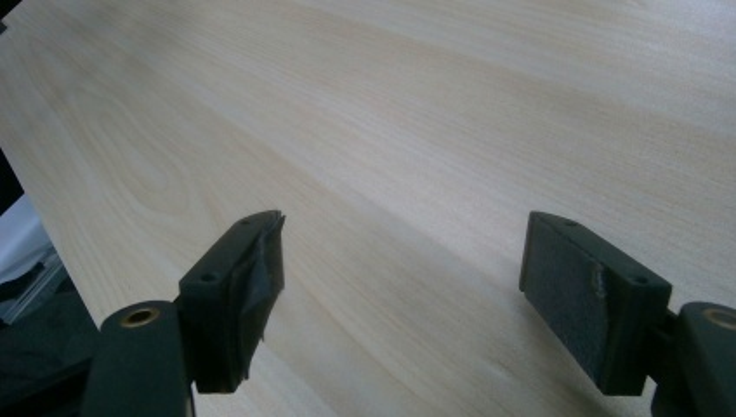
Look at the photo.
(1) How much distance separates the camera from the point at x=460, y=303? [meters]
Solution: 0.122 m
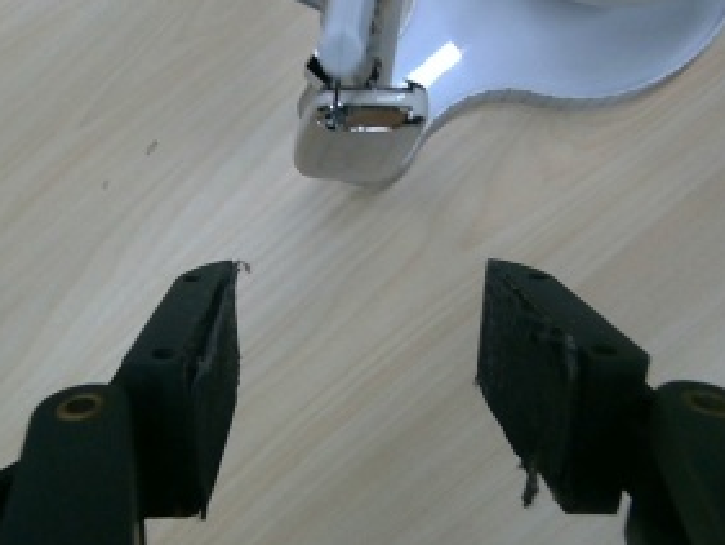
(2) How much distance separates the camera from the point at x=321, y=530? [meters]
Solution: 0.294 m
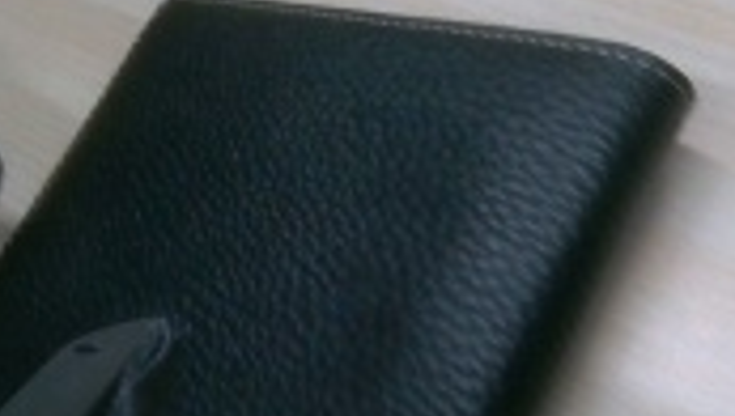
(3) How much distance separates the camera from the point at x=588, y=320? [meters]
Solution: 0.140 m
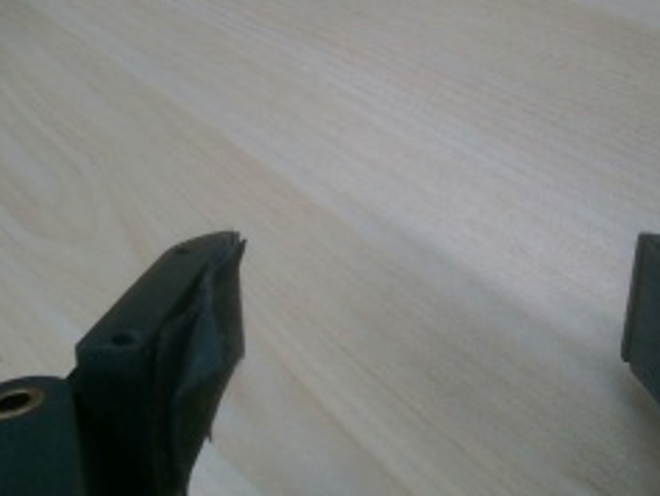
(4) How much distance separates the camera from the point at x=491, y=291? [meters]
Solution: 0.131 m
